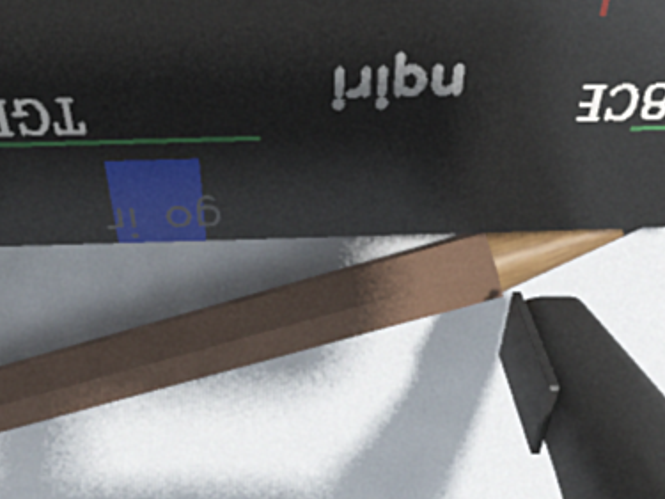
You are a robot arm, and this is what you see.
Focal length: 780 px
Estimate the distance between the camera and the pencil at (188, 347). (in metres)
Depth: 0.090 meters.
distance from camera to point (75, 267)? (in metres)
Its depth is about 0.091 meters.
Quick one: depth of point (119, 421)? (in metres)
The depth is 0.107 meters.
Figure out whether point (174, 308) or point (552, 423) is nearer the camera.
Closer: point (552, 423)
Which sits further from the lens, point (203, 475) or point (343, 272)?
Point (203, 475), I'd say.
